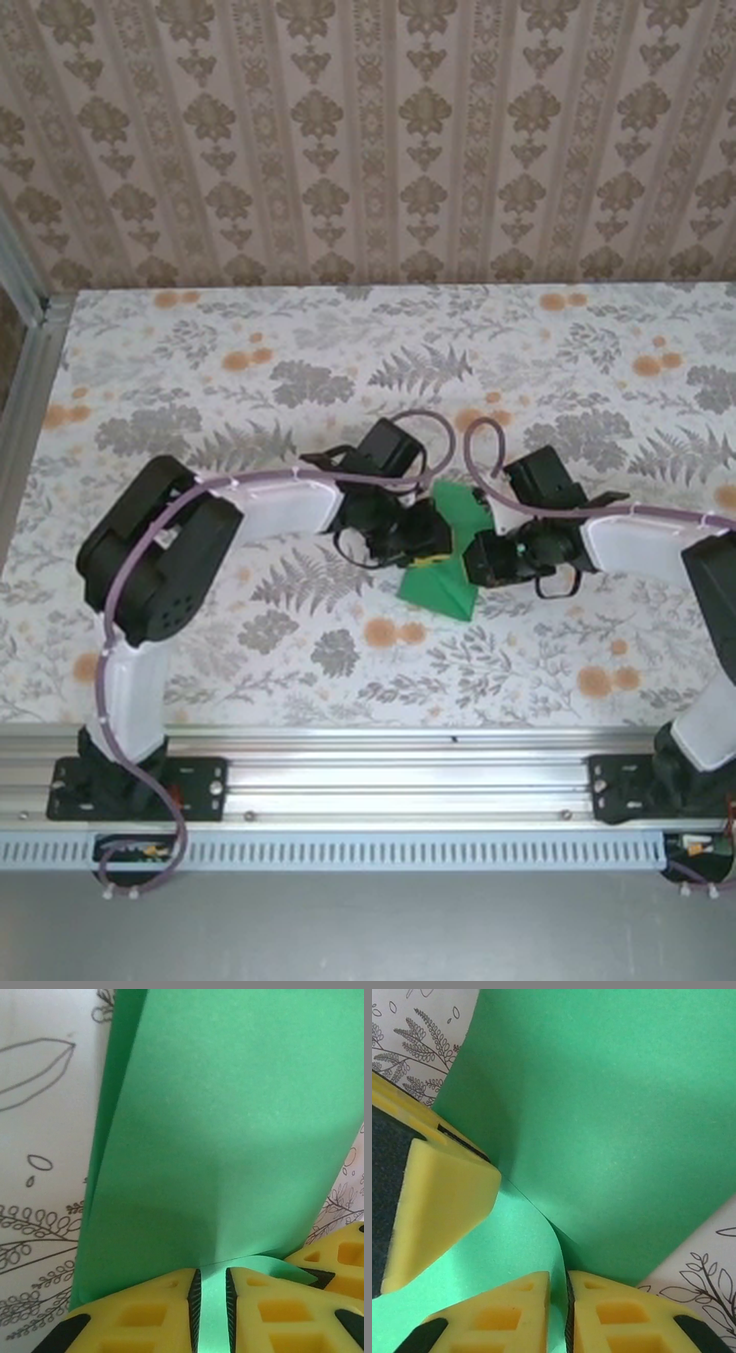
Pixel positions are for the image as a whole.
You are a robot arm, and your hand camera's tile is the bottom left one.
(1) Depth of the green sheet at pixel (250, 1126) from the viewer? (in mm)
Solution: 81 mm
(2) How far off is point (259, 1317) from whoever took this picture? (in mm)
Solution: 61 mm
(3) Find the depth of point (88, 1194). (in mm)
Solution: 64 mm
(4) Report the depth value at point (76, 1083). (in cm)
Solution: 5.5 cm
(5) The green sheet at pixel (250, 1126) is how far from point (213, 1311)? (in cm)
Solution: 6.7 cm
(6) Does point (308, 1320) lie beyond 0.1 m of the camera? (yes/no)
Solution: no
